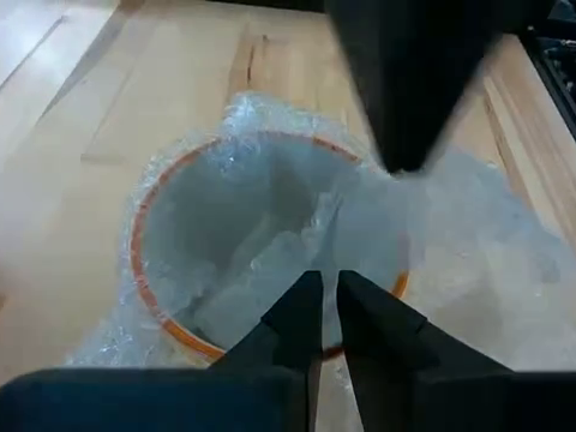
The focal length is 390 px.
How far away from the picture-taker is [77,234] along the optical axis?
9.30 inches

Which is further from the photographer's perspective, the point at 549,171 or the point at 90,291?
the point at 549,171

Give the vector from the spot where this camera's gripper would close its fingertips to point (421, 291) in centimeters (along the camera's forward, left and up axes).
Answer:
(12.1, -6.8, -2.5)

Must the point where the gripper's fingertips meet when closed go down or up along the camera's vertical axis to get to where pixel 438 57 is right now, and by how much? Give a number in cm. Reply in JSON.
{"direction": "up", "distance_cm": 5.8}

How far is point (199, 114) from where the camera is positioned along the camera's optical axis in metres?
0.31

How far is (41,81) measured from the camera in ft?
1.05

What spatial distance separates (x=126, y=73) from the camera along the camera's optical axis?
33.3 centimetres

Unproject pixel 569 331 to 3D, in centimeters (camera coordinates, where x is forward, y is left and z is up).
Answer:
(22.0, -16.4, -6.7)

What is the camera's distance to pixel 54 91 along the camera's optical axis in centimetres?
31.2

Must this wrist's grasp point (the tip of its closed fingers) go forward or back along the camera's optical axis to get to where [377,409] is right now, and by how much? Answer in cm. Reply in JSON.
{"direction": "back", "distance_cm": 3.7}

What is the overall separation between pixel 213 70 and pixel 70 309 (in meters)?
0.23

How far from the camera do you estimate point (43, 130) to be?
286 mm

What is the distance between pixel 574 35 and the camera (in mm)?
423

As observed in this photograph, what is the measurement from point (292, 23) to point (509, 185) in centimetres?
26.6

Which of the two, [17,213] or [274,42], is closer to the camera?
[17,213]

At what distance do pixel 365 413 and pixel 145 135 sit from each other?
10.37 inches

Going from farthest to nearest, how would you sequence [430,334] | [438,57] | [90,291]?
[90,291] → [438,57] → [430,334]

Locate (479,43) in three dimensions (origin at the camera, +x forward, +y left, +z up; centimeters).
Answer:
(9.2, -4.6, 4.1)

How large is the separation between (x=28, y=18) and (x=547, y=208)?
18.97 inches

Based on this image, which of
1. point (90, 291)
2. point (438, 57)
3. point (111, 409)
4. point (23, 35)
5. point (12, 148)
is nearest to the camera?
point (111, 409)

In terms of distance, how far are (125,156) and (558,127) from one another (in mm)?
357

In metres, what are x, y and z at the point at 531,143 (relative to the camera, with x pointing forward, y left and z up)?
(0.318, -0.202, 0.060)

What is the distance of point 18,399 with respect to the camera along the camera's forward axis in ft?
0.12

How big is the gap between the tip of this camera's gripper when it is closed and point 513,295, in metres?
0.18

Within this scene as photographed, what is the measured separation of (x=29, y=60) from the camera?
0.33 metres
